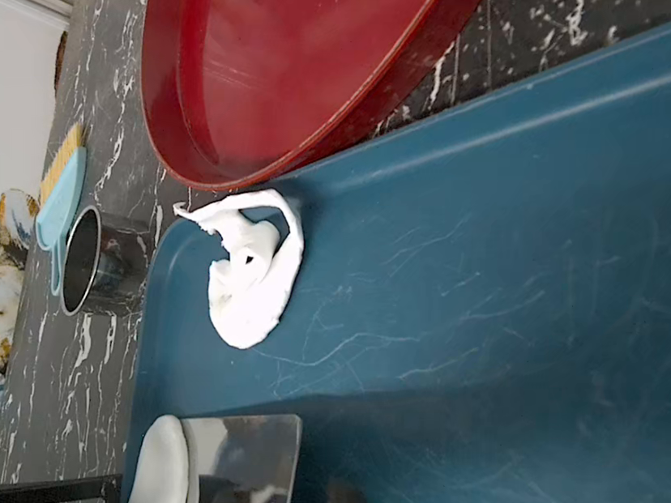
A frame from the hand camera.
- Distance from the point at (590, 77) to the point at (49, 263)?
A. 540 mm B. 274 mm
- A
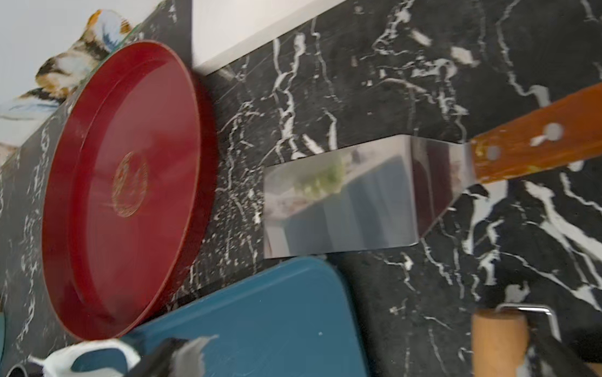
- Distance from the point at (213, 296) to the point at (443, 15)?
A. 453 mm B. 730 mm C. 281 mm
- C
